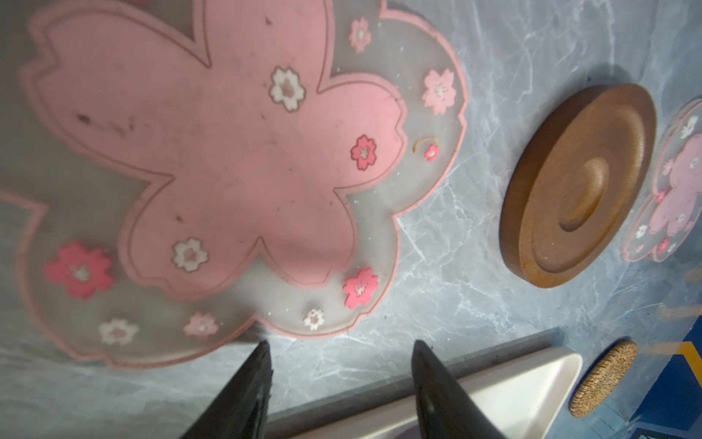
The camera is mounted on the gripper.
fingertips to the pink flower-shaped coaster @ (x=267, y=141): left by 23 mm; up by 72 mm; forward by 18 mm
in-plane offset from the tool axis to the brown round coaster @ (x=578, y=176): right by 133 mm; up by 45 mm
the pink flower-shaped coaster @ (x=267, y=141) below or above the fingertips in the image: above
